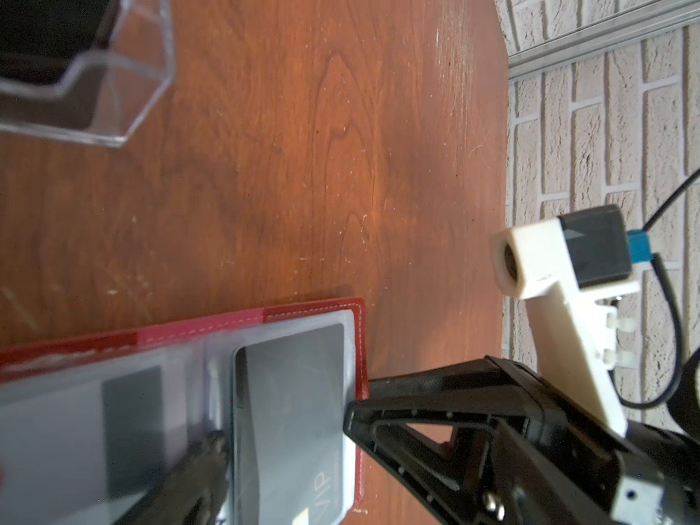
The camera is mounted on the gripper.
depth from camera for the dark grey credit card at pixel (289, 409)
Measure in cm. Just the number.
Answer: 11.2
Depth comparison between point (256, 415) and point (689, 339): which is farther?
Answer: point (689, 339)
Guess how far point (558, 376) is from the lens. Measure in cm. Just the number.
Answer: 13.8
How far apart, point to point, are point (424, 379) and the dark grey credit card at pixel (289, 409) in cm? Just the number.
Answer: 7.5
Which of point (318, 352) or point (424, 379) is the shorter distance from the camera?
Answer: point (318, 352)
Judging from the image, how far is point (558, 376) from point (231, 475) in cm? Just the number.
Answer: 14.7
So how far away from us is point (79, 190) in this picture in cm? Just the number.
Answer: 7.4
